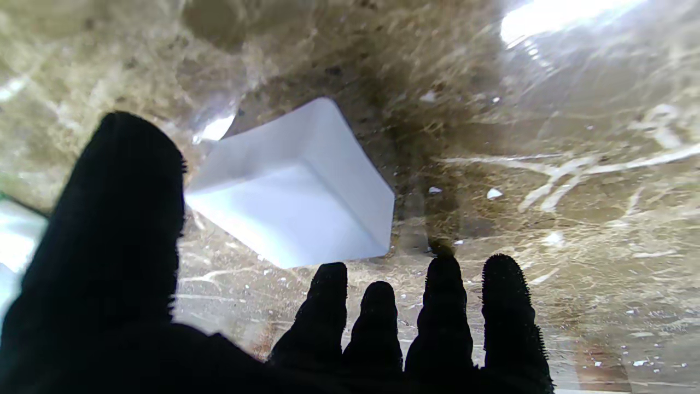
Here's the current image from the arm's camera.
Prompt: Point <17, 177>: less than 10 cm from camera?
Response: nope

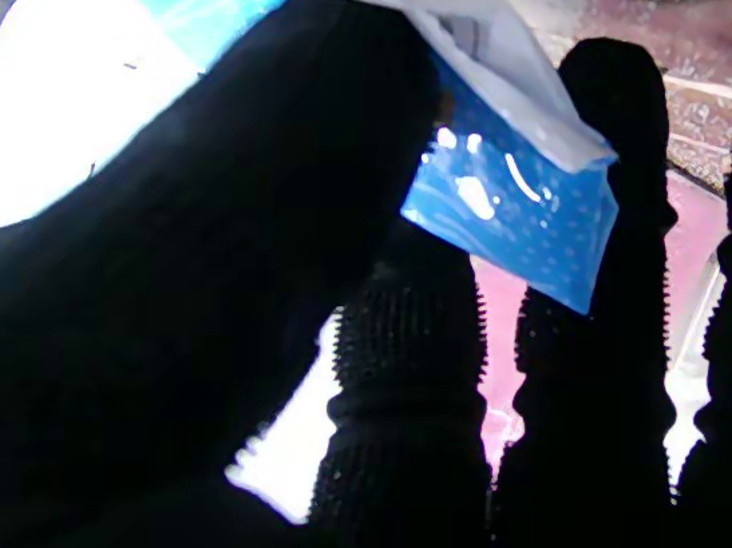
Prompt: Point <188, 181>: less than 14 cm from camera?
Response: yep

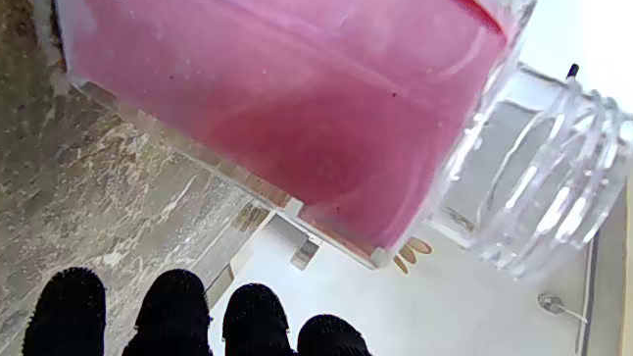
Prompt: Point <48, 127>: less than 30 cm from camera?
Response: yep

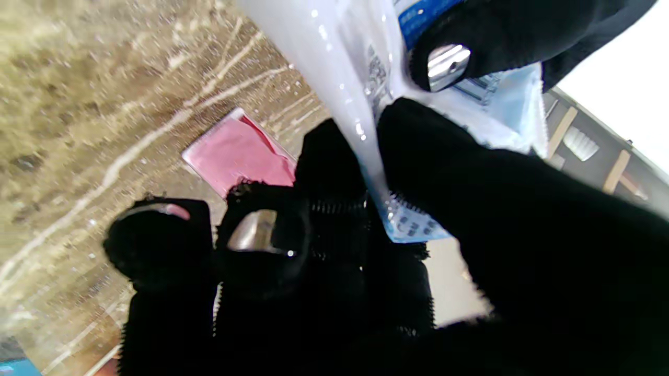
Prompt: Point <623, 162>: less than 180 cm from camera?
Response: yep

